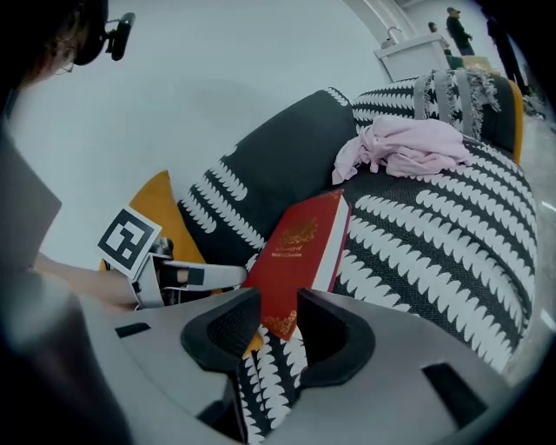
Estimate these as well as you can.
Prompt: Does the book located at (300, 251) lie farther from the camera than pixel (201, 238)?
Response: no

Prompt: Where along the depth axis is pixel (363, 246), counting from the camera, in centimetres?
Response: Maybe 20.7 cm.

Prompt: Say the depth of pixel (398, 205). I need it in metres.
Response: Its depth is about 0.202 m.

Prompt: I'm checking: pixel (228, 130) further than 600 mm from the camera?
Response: no

